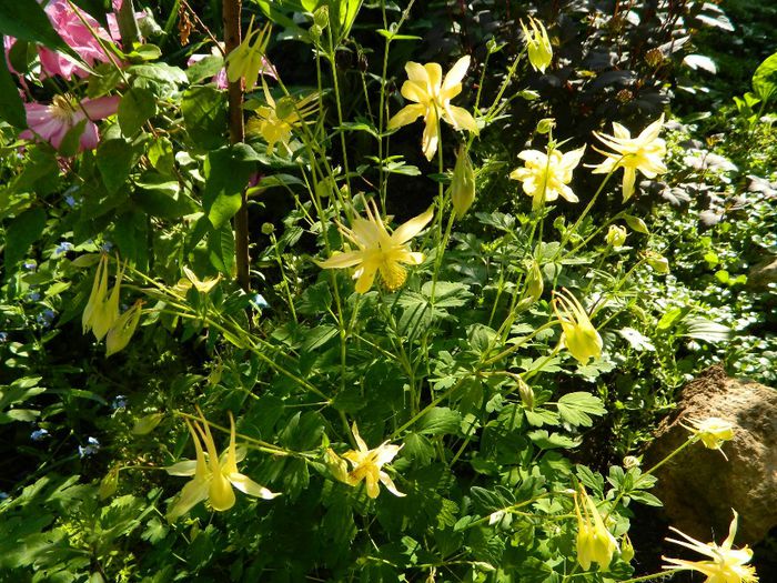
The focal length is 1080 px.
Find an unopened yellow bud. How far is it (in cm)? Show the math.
Pixel: (593, 534)
Edges: (581, 485), (602, 570)
Size in the image = sqrt((602 - 581)^2 + (570 - 485)^2) = 88 px
Real size ≈ 4.8 cm
Distance from the camera = focal length * real size / size in the image = 1080 * 4.8 / 88 = 58.9 cm
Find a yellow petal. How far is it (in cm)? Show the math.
Pixel: (251, 486)
Edges: (229, 476), (279, 495)
Size in the image = sqrt((279 - 229)^2 + (495 - 476)^2) = 53 px
Real size ≈ 2.9 cm
Distance from the camera = focal length * real size / size in the image = 1080 * 2.9 / 53 = 59.1 cm
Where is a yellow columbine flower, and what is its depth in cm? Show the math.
Pixel: (379, 250)
Edges: (324, 268), (433, 215)
Size in the image = sqrt((433 - 324)^2 + (268 - 215)^2) = 121 px
Real size ≈ 6.8 cm
Distance from the camera = focal length * real size / size in the image = 1080 * 6.8 / 121 = 60.7 cm
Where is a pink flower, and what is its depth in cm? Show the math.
Pixel: (68, 119)
Edges: (19, 134), (115, 111)
Size in the image = sqrt((115 - 19)^2 + (134 - 111)^2) = 99 px
Real size ≈ 6.5 cm
Distance from the camera = focal length * real size / size in the image = 1080 * 6.5 / 99 = 70.9 cm
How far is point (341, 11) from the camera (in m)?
0.653
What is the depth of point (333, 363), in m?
0.770
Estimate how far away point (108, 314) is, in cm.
59.9
